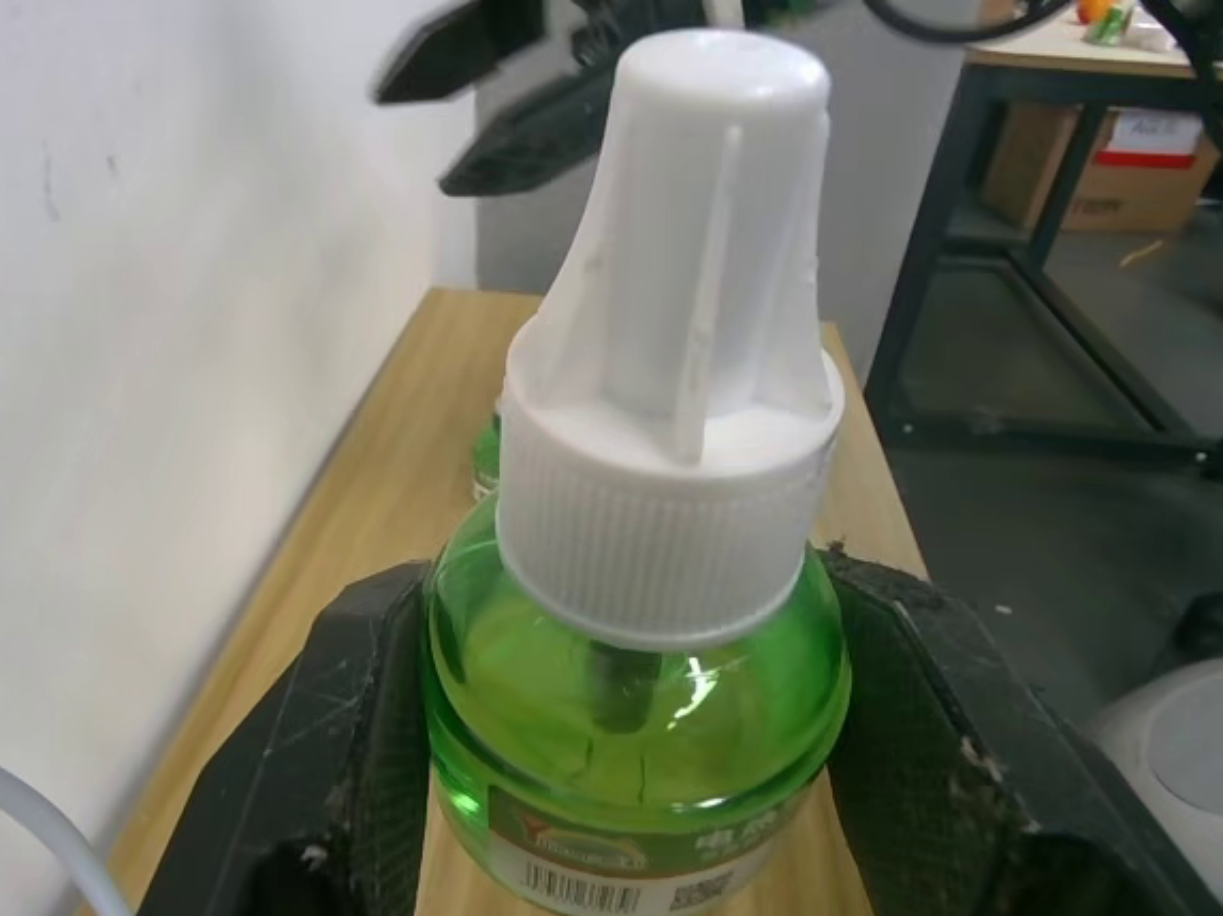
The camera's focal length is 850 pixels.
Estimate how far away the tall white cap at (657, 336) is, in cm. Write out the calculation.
Actual size ≈ 2.2 cm
Endpoints: (530, 321), (826, 357)
Size in the image = sqrt((826 - 530)^2 + (357 - 321)^2) = 298 px
Depth = focal length * actual size / size in the image = 850 * 2.2 / 298 = 6.3 cm
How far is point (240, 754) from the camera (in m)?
0.06
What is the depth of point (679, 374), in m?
0.06
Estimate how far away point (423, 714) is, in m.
0.08
